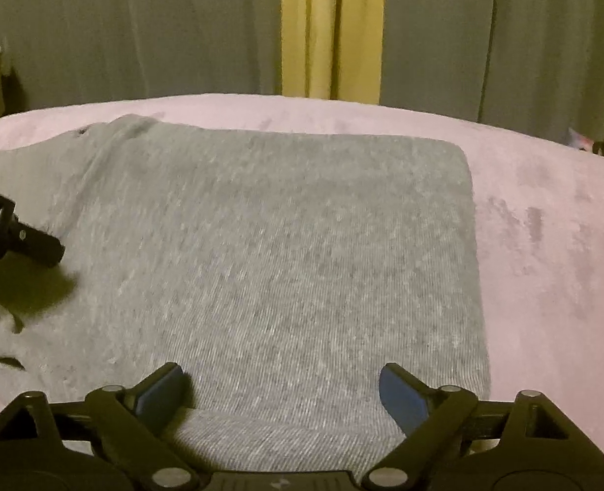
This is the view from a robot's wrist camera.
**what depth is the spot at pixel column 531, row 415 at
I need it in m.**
0.074 metres

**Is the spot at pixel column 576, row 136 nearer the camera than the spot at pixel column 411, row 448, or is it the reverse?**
the spot at pixel column 411, row 448

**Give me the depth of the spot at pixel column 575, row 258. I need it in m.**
0.236 metres

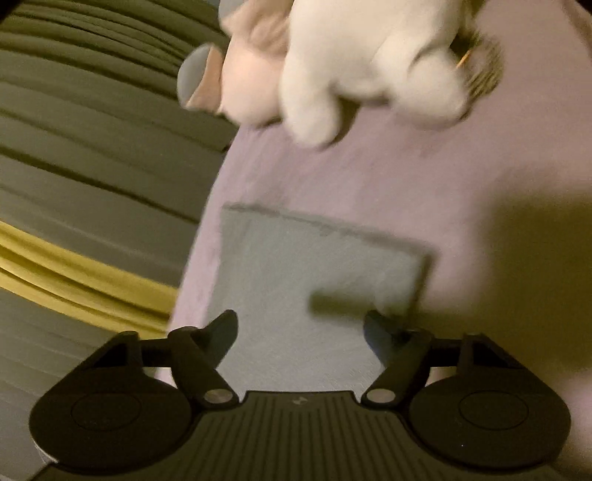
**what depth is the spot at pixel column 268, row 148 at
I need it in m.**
0.374 metres

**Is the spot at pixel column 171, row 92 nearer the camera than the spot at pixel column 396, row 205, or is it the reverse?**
the spot at pixel column 396, row 205

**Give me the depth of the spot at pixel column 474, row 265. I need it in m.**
0.127 metres

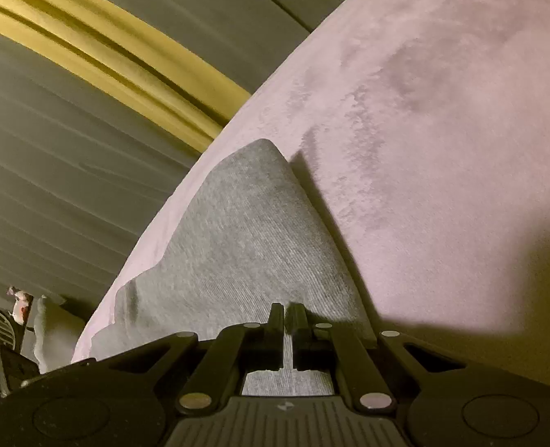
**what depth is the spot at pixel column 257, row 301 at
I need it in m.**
0.169 metres

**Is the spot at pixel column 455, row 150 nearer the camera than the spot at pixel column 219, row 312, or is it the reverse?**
the spot at pixel column 455, row 150

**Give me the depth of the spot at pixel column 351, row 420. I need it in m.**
0.050 metres

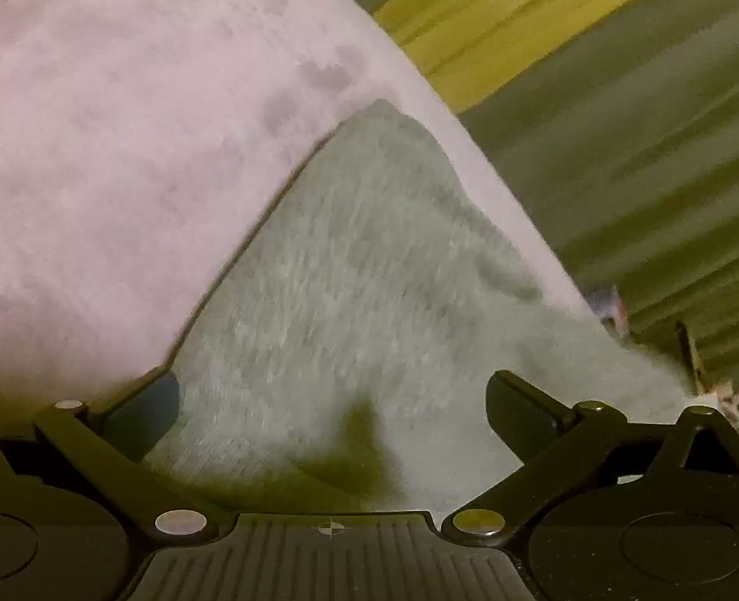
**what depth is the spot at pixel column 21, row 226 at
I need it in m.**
0.151 metres

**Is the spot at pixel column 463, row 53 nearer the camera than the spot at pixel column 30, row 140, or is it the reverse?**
the spot at pixel column 30, row 140

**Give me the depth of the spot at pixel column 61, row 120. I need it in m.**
0.173 metres

